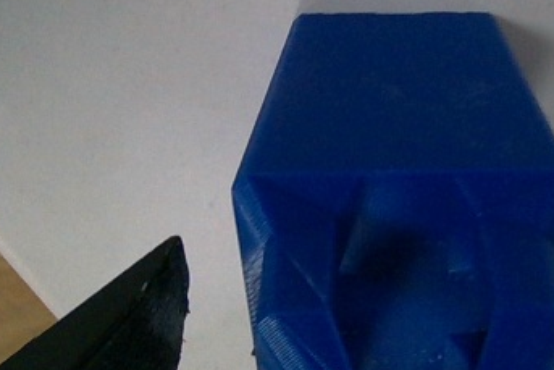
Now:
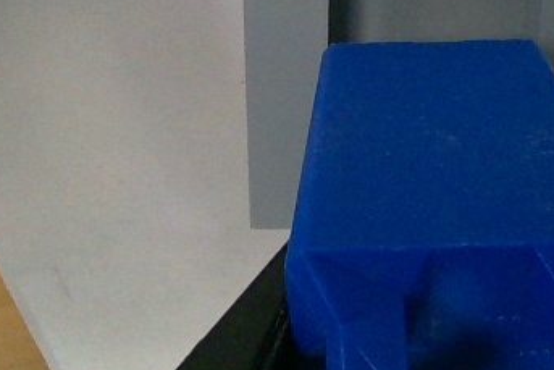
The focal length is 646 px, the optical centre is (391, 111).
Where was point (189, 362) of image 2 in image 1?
on the gripper
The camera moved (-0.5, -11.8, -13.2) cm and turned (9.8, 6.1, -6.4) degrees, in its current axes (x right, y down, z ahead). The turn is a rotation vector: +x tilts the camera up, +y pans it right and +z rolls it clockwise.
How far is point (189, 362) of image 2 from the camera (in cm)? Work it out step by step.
In image 1: it moves with the camera, so can't triangulate
Depth ~ 7.0 cm
